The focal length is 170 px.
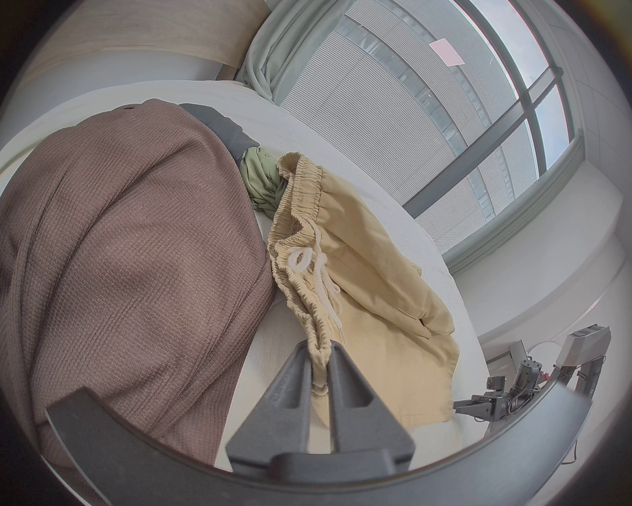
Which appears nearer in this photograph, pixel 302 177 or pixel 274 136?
pixel 302 177

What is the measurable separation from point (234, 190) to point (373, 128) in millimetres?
1237

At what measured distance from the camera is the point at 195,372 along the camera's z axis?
7.2cm

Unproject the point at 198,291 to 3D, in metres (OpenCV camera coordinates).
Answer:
(-0.074, 0.024, 0.093)

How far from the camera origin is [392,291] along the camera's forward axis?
0.186 meters

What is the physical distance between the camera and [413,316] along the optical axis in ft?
0.661

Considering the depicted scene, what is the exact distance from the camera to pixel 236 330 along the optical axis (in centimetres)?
10.1

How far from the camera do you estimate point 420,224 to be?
4.600ft

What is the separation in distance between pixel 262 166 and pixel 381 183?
4.293 feet

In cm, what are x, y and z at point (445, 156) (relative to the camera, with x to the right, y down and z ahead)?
(105.5, -78.4, 106.2)

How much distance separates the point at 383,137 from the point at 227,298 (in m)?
1.358

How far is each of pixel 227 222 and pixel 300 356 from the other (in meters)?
0.119

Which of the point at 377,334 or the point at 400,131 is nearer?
the point at 377,334

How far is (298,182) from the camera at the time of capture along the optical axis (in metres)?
0.158

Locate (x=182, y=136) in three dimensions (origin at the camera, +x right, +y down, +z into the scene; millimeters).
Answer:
(-122, -107, 111)

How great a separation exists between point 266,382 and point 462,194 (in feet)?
5.913

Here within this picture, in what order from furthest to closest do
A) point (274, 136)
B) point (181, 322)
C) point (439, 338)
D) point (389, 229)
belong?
point (389, 229)
point (274, 136)
point (439, 338)
point (181, 322)

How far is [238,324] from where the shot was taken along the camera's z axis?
103mm

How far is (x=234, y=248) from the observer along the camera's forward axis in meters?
0.127

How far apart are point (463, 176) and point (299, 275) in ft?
5.255

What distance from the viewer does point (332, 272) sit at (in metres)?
0.193

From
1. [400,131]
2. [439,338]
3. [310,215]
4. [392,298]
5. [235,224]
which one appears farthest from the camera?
[400,131]

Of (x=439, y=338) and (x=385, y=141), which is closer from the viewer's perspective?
(x=439, y=338)
